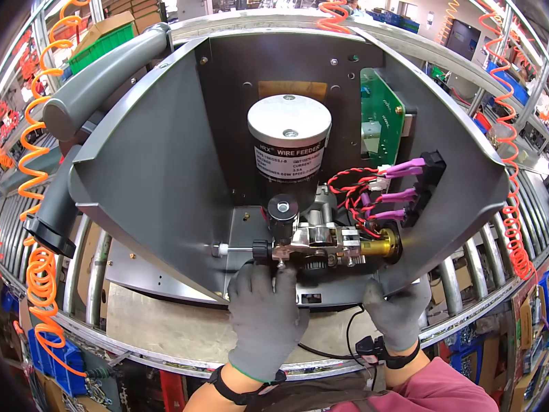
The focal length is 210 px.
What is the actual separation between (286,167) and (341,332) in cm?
37.4

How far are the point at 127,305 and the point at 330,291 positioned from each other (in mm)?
473

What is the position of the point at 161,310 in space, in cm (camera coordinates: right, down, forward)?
(-26.0, 23.6, 38.7)

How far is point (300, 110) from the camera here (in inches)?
5.67

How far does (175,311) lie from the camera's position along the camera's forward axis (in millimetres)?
390

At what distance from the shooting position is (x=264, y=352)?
195 mm

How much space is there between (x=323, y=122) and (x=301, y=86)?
0.167 ft

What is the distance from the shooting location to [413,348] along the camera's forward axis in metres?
0.209

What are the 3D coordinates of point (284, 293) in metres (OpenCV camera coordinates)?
(0.010, 0.092, 0.208)

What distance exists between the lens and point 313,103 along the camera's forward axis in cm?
15.0

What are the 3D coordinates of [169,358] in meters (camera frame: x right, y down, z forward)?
(-0.233, 0.329, 0.327)

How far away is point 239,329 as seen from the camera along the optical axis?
21.2cm

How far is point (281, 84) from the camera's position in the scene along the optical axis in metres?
0.158

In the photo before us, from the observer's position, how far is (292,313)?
208 millimetres

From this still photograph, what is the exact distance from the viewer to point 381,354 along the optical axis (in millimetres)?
245
